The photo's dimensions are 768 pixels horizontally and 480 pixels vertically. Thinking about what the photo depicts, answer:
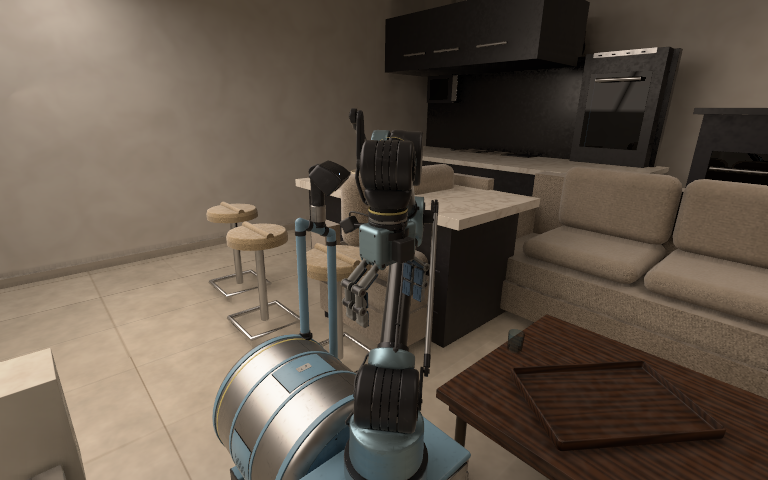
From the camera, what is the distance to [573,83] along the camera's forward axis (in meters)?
4.45

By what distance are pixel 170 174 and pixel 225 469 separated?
3156mm

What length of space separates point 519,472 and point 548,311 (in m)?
1.22

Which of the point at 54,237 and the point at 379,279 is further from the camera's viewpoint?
the point at 54,237

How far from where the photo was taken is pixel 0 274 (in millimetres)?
3232

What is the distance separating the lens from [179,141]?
389.3 centimetres

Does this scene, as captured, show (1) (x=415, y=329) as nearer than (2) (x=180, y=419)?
No

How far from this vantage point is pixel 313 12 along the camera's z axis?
4.51 metres

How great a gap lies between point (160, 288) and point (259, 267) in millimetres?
1285

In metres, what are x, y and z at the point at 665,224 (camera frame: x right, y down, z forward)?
(1.864, -0.103, 2.589)

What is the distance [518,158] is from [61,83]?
4.51 m

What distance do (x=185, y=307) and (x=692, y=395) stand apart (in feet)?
10.04

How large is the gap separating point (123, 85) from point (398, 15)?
3552 millimetres

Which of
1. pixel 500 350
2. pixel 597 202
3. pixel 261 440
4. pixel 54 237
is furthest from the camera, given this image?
pixel 54 237

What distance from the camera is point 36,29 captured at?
3036mm

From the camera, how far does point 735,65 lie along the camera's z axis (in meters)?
3.87

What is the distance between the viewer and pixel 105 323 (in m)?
2.73

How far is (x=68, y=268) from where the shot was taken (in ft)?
11.45

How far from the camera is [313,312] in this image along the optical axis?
2.92 metres

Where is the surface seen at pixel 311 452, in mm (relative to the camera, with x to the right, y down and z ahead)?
(-177, 519, 955)

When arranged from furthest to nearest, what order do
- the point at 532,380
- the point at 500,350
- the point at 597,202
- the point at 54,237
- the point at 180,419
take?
the point at 54,237 → the point at 597,202 → the point at 180,419 → the point at 500,350 → the point at 532,380

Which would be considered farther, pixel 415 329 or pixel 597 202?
pixel 597 202

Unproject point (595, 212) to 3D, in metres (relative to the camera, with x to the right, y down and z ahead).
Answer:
(1.555, -0.202, 2.876)
